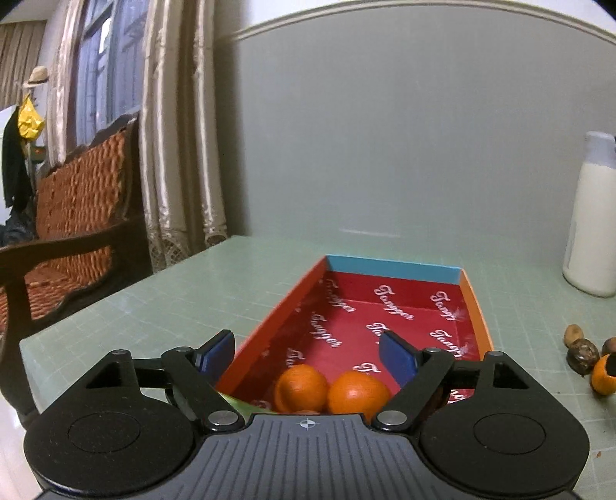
### Distance of the red box @ (393, 308) from the lens? (Unit: millimetres) Format: JSON
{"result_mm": 328}

### Say the depth of the surface at (405, 411). (Unit: millimetres) Format: JSON
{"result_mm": 63}

### Distance, the red box @ (393, 308) to the surface at (210, 53)? (Unit: millimetres) Format: JSON
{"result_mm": 702}

### What is the direct line distance between the surface at (95, 122) and the surface at (201, 136)? (Unit: millimetres) Format: JSON
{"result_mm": 1536}

